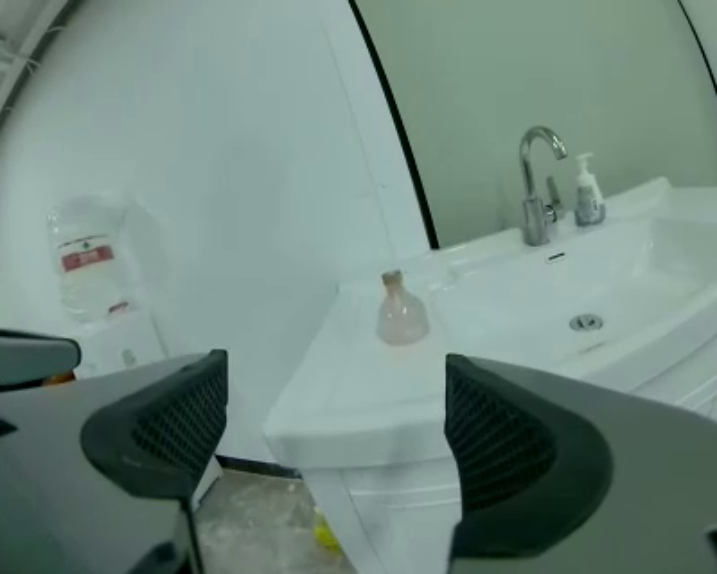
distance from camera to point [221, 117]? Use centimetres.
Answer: 66.3
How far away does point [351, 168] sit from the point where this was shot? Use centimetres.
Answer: 66.2
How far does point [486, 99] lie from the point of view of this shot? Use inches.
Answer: 27.0
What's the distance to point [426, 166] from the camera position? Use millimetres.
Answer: 769
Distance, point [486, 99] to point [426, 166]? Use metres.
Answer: 0.294
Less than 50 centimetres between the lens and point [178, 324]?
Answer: no
